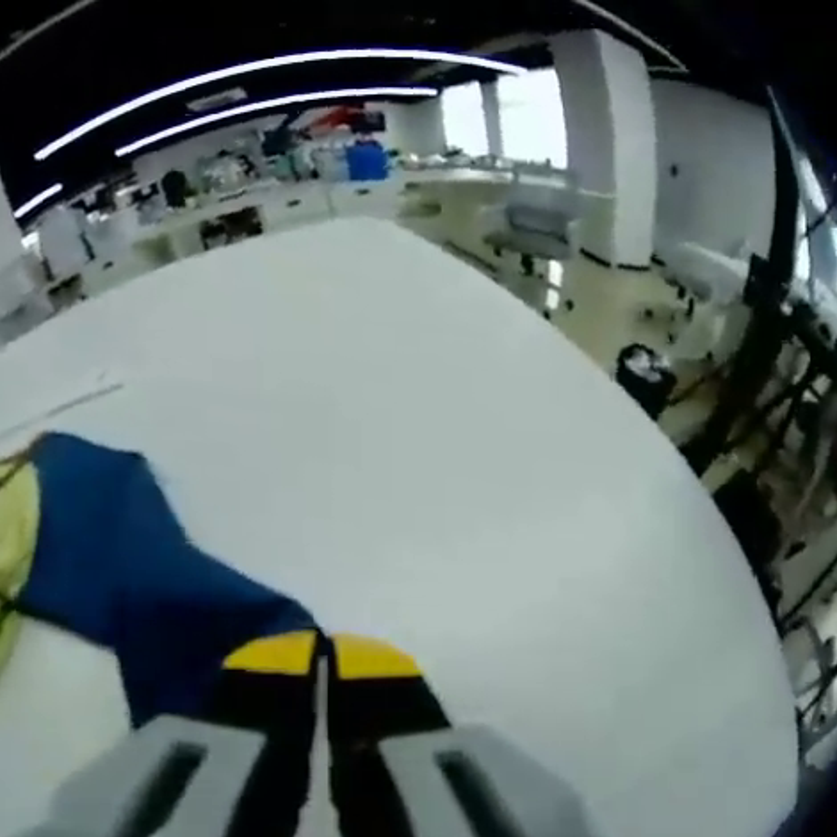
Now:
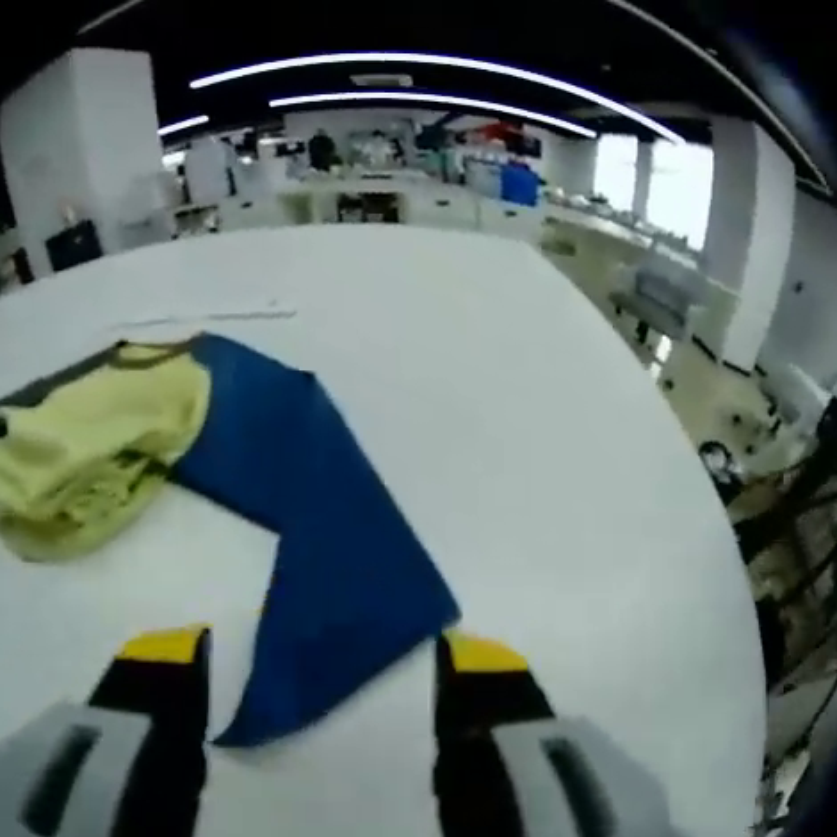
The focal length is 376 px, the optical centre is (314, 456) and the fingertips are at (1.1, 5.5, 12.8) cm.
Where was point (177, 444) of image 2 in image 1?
[17, 574]
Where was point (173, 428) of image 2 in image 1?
[11, 558]
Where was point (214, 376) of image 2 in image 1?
[44, 486]
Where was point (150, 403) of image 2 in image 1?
out of view
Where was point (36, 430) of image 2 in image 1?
out of view
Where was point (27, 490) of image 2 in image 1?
out of view
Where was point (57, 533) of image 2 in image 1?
out of view
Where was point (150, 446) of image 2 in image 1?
out of view
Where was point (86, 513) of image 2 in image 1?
out of view
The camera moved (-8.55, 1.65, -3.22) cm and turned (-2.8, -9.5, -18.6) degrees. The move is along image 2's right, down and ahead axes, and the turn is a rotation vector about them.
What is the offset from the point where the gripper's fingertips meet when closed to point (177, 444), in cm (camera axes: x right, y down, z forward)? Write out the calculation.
In image 1: (17, 574)
Lens distortion: too large to triangulate
Depth by eye ≈ 25.1 cm
Right of the camera ≈ -9.6 cm
Down from the camera ≈ -0.9 cm
From the fingertips = (right, down, depth) - fingertips = (-9.6, -0.9, 25.1) - (1.1, 5.5, 12.8) = (-10.7, -6.4, 12.3) cm
Would the fingertips close on that exact spot? no
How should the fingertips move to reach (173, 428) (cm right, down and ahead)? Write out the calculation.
In image 1: (11, 558)
Lens distortion: too large to triangulate
Depth by eye ≈ 25.4 cm
Right of the camera ≈ -10.1 cm
Down from the camera ≈ -2.0 cm
From the fingertips = (right, down, depth) - fingertips = (-10.1, -2.0, 25.4) - (1.1, 5.5, 12.8) = (-11.2, -7.5, 12.6) cm
Would the fingertips close on that exact spot? no
